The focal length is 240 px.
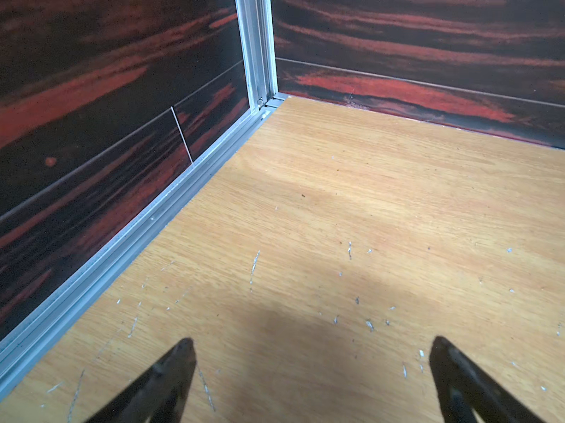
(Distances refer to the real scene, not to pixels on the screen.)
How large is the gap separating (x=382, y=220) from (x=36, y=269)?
1.055 feet

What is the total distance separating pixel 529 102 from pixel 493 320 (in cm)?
30.0

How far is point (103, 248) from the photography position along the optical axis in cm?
25.1

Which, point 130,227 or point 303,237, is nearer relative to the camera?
point 303,237

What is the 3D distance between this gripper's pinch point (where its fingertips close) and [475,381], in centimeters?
5.5

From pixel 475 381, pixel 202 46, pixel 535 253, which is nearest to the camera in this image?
pixel 475 381

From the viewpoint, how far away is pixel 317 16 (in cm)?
32.4

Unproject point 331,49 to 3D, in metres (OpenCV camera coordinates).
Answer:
(0.073, -0.222, 0.343)

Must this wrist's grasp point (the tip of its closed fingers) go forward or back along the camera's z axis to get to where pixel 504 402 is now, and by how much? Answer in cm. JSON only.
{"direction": "back", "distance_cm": 4.2}

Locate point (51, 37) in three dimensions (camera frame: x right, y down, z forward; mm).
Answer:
(-176, -125, 206)

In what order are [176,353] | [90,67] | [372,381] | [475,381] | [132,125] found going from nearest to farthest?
[475,381]
[176,353]
[372,381]
[90,67]
[132,125]

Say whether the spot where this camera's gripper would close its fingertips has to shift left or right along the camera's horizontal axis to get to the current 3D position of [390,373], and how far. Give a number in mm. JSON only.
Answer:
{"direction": "right", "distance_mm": 61}

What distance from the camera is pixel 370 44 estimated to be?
1.038 feet

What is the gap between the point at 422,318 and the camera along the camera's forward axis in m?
0.169

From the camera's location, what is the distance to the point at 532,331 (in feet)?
0.510

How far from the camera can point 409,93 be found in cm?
33.5

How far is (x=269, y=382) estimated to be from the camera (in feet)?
0.505

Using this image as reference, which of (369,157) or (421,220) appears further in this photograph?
(369,157)

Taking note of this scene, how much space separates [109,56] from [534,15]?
447mm

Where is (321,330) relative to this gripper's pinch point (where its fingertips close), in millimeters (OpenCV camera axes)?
(19, 30, 77)

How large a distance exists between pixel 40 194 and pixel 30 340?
0.365ft

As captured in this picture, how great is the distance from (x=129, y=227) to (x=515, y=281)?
362mm

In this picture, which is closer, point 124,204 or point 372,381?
point 372,381

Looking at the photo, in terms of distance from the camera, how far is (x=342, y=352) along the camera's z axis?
0.526 feet

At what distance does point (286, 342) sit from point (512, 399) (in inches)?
5.28

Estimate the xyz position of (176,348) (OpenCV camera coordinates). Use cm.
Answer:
(-3.7, 4.6, 8.9)

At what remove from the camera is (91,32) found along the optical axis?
227 millimetres
